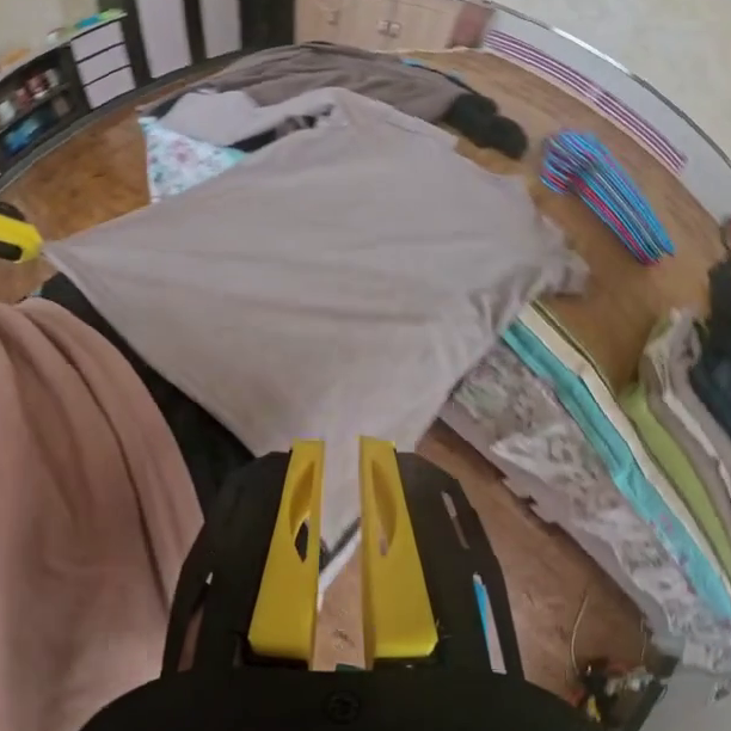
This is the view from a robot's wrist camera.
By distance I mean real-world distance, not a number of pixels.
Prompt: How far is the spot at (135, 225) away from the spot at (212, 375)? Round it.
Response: Straight line: 31 cm.

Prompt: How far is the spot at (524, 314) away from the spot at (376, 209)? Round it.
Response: Straight line: 31 cm.

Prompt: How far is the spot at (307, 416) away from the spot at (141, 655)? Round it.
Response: Straight line: 24 cm.

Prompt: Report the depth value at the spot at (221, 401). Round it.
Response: I'd estimate 29 cm.

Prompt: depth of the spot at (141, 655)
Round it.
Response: Looks like 13 cm.

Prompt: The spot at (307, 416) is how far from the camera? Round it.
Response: It's about 31 cm away.

